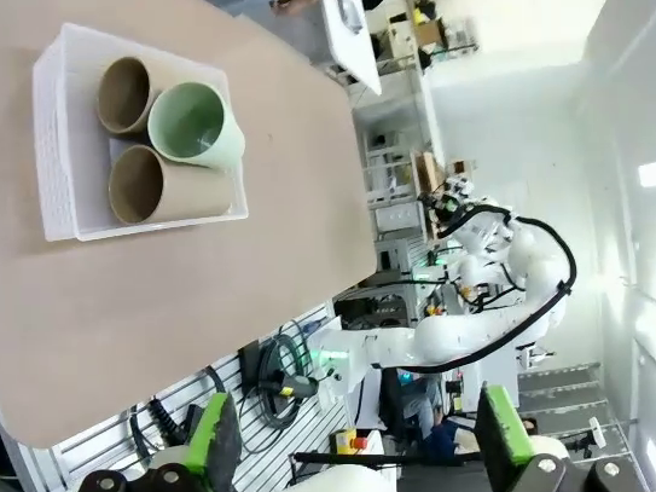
Q1. Now find how far the spot at 602,204 is from the basket seen at 58,139.
a) 757cm b) 446cm
A1. b)

Q2. Estimate the distance from the camera to the basket seen at 58,139.
a) 42cm b) 60cm c) 86cm d) 121cm
A2. a)

Q3. depth from camera for the spot at 39,162
a) 28cm b) 41cm
A3. b)

